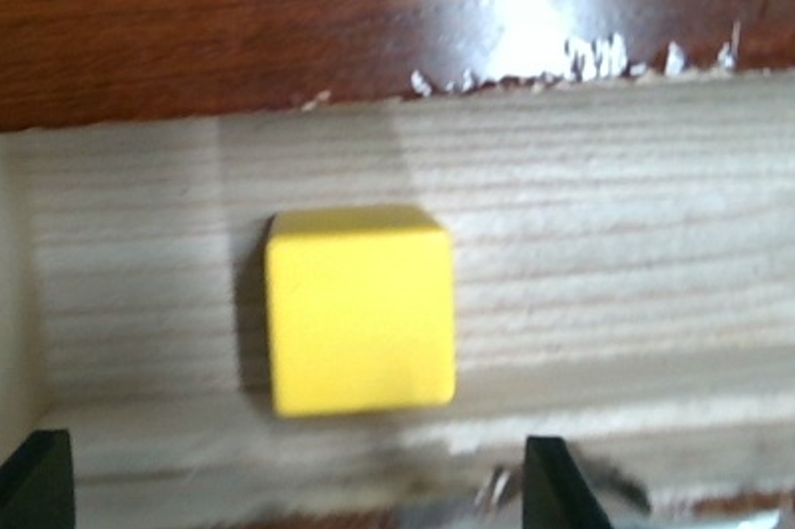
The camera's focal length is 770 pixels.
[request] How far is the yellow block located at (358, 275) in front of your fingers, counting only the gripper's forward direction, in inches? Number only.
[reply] 1.9
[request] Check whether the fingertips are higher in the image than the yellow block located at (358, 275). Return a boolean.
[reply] false
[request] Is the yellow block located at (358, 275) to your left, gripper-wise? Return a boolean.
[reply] false
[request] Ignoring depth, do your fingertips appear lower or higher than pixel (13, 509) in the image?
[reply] higher
